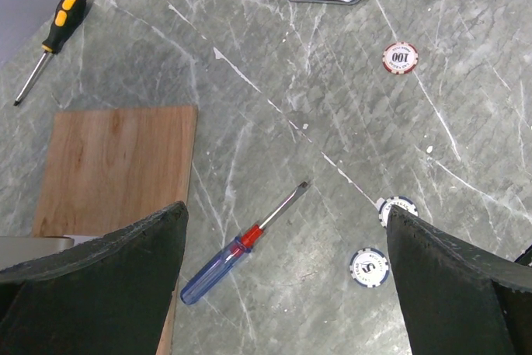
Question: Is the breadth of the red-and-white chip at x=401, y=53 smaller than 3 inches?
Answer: Yes.

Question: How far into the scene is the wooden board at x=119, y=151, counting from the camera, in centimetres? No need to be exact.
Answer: It's roughly 44 centimetres from the lens.

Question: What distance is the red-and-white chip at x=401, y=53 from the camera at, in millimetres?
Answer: I'd estimate 390 millimetres.

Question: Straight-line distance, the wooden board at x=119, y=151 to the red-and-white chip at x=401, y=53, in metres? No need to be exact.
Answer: About 0.38 metres apart.

